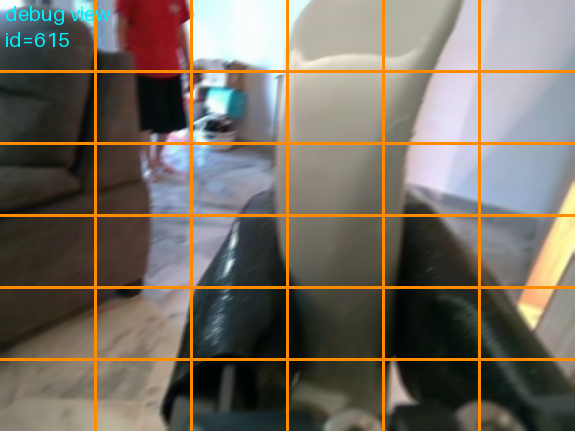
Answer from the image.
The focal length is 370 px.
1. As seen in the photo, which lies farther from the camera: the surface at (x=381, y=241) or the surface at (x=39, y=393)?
the surface at (x=39, y=393)
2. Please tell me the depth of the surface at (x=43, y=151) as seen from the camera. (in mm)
897 mm
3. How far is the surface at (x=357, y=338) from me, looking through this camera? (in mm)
64 mm
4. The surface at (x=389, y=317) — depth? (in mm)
65 mm
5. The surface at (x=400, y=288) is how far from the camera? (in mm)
62 mm
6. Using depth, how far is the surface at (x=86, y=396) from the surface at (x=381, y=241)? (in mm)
1116 mm
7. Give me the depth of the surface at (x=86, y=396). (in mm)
929 mm
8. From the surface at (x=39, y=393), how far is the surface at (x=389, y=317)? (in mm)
1160 mm
